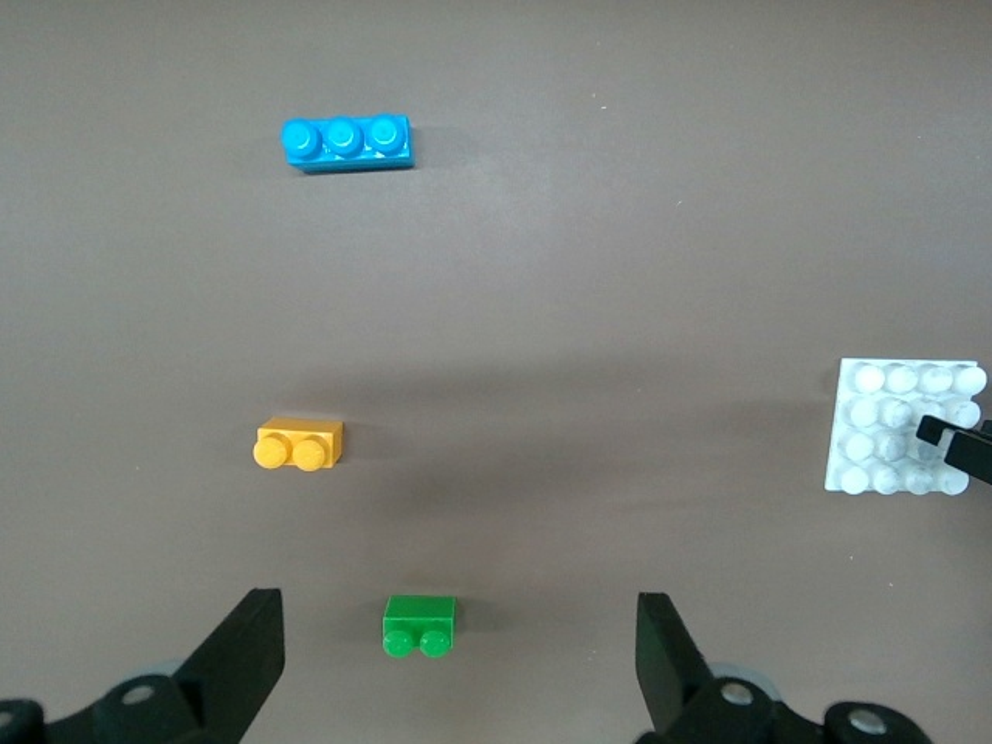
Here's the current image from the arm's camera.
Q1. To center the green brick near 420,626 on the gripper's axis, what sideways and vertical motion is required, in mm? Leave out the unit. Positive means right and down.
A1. (-62, 191)

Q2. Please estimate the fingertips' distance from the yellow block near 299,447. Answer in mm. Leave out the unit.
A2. 355

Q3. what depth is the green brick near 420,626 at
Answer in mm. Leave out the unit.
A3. 534

